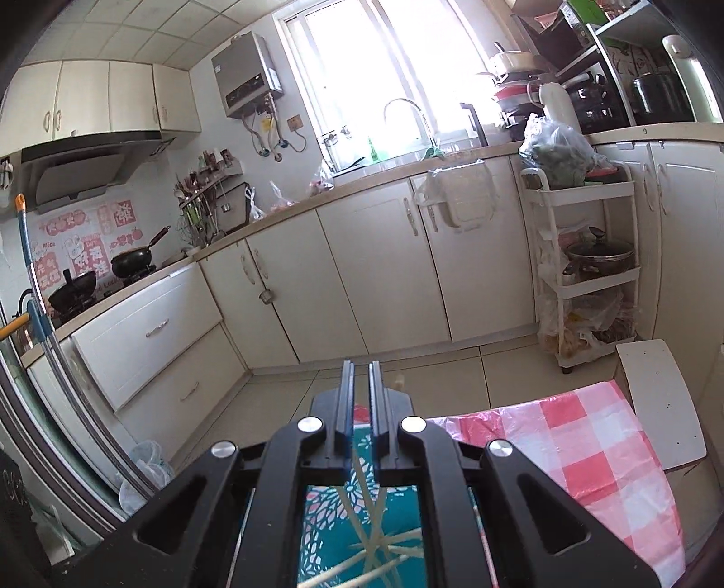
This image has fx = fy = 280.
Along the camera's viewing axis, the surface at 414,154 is 1.326m out.
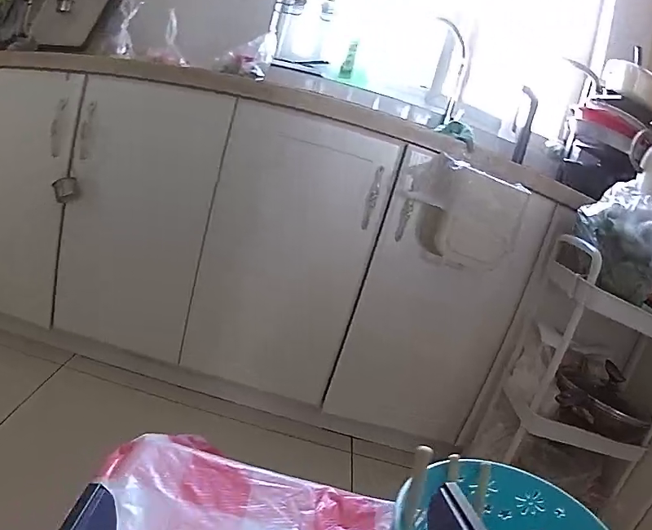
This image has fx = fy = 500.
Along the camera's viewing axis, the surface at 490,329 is 1.117m out.
